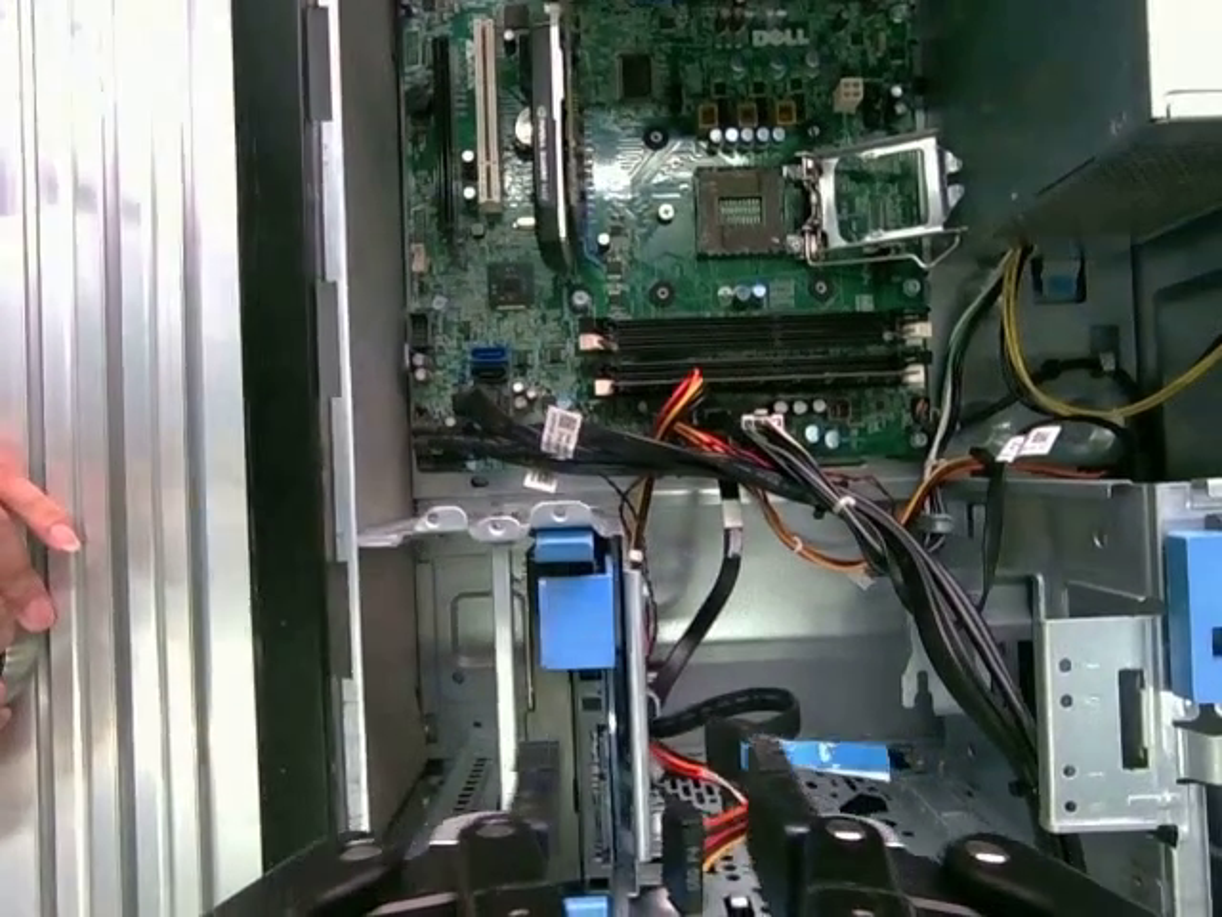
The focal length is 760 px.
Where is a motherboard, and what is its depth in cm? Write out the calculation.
Location: (655, 190)
Edge pixels: (407, 231), (940, 231)
Size in pixels = 940 - 407 = 533 px
Physical size ≈ 24.3 cm
Distance from the camera = focal length × physical size / size in pixels = 760 × 24.3 / 533 = 34.6 cm
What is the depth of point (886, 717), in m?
0.374
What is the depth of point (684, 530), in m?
0.373
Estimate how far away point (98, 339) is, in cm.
37.3
